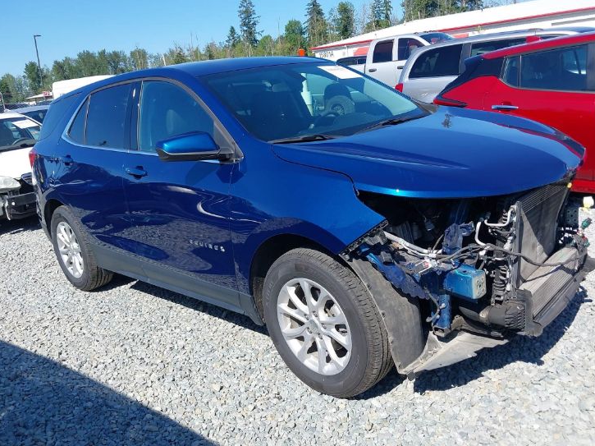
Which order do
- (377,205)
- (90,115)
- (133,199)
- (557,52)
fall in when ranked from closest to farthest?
(377,205)
(133,199)
(90,115)
(557,52)

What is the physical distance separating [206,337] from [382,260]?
189 cm

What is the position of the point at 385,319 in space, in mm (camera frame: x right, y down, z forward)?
(436, 477, 2818)

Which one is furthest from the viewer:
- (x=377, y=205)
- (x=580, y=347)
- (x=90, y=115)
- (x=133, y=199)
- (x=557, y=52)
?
(x=557, y=52)

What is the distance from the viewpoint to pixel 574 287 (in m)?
3.37

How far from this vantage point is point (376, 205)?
2914 millimetres

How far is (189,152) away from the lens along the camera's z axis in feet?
11.2

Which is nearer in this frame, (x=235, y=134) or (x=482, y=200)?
(x=482, y=200)

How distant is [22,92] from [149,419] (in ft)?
236

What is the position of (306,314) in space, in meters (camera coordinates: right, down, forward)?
(0.05, 0.52, 3.22)

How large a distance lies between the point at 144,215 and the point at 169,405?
139cm

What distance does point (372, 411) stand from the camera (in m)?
3.12

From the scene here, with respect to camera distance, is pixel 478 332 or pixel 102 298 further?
pixel 102 298

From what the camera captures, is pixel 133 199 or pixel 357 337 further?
pixel 133 199

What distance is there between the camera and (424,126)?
11.9 feet

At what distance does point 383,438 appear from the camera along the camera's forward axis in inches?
114

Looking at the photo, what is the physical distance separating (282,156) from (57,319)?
2.89 metres

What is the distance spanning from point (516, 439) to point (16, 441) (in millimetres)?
2726

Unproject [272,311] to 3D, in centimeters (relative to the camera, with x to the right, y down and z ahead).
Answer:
(-15, 53, 338)

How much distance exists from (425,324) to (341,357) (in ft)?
1.64

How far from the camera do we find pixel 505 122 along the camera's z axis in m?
3.82

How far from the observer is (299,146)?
328 cm

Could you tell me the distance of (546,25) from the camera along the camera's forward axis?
2879 centimetres
